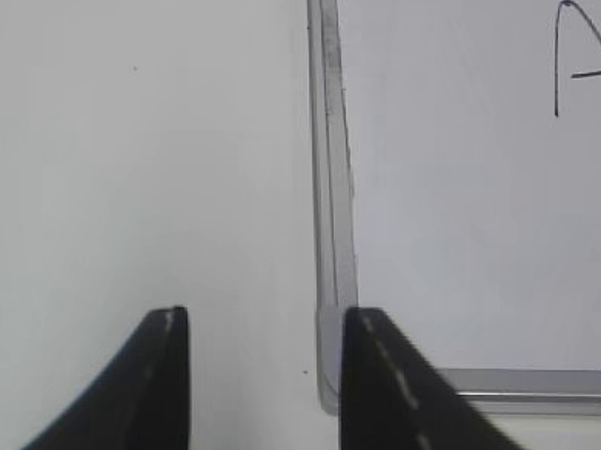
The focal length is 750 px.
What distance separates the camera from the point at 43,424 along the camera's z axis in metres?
0.338

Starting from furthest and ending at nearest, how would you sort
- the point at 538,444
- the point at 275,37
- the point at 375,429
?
the point at 275,37, the point at 538,444, the point at 375,429

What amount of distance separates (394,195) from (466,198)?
3.7cm

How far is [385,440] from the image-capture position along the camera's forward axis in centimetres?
9.0

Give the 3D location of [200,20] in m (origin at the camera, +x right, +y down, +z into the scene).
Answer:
(-0.065, -0.134, 0.485)

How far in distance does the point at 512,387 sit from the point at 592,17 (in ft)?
0.852

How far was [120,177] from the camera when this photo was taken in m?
0.414

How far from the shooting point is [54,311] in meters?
0.368

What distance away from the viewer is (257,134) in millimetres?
433

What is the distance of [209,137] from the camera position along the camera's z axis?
1.414ft

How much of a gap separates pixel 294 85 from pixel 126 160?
0.112 m

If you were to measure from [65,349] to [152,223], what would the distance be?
79 mm

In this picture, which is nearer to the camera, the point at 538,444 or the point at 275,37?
the point at 538,444

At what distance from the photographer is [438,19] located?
0.486 meters

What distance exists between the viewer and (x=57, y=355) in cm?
35.5

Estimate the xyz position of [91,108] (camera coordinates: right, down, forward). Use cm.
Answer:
(-12.5, -7.0, 44.2)

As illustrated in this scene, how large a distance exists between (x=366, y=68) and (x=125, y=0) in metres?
0.172

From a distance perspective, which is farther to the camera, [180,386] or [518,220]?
[518,220]

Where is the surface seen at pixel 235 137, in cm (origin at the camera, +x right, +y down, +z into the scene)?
(-3.7, -5.0, 43.1)

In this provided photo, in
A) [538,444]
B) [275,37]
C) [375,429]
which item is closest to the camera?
[375,429]

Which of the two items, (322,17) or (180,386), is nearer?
(180,386)

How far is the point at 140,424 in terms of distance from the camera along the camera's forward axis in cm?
8.4
